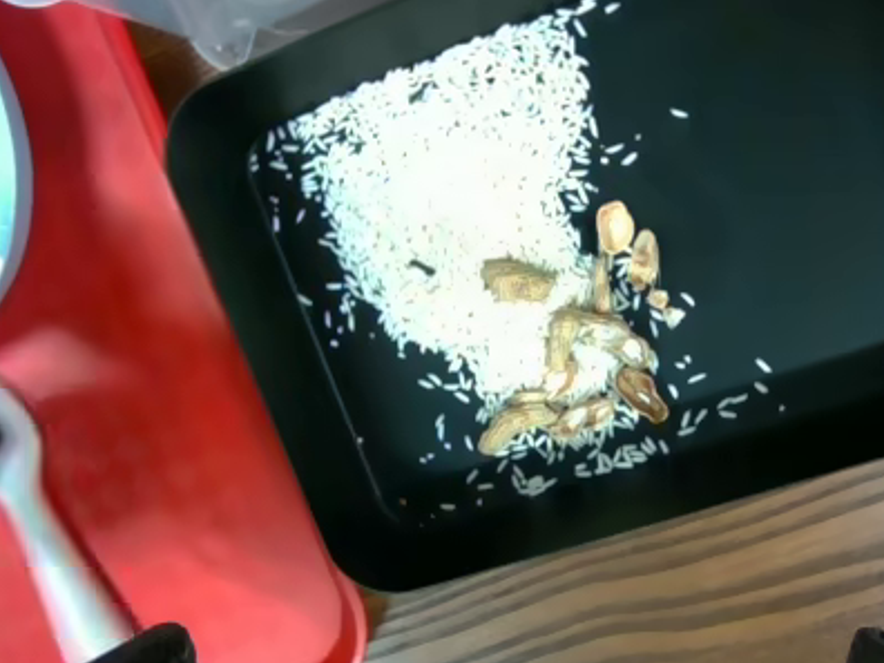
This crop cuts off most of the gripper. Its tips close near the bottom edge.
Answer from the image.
The fingertips would come level with the black tray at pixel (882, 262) after a forward move of eighteen centimetres.
The rice crumbs lie ahead of the gripper tips, along the gripper axis, by twenty centimetres.
With respect to the gripper tips, the lateral displacement of the rice crumbs is two centimetres left.
